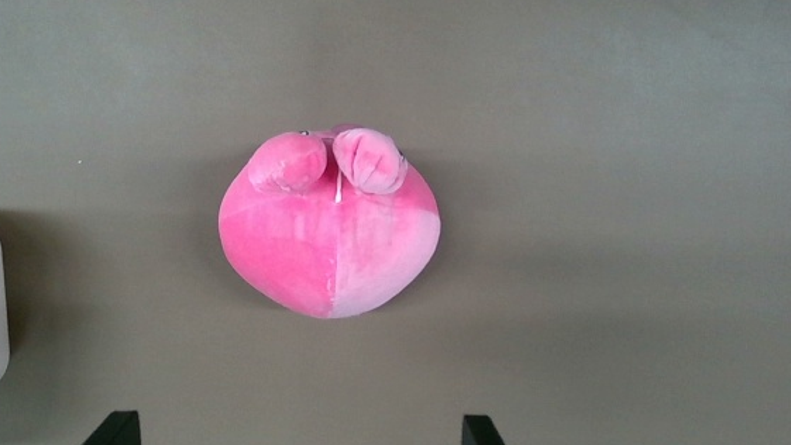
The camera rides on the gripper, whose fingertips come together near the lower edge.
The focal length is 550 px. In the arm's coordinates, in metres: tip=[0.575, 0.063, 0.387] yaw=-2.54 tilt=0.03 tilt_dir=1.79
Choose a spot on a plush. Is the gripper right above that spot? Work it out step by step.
Plush: at (329, 220)
Where the gripper would land: (329, 260)
Offset right in the image ≈ 0.001 m
Offset up in the image ≈ 0.031 m
Image right, in the arm's axes = (cos(yaw), sin(yaw)) = (cos(-2.54), sin(-2.54)) = (-0.824, -0.566)
Image up, in the arm's axes = (-sin(yaw), cos(yaw)) = (0.566, -0.824)
Move = offset right × image right + offset up × image up = 0.001 × (-0.824, -0.566) + 0.031 × (0.566, -0.824) = (0.017, -0.026) m
Goal = tip + move = (0.575, 0.063) + (0.017, -0.026) = (0.592, 0.037) m
Distance to move = √(0.017² + (-0.026)²) = 0.031 m
Lined up (within 0.02 m)? 0.031 ≥ 0.02, so no
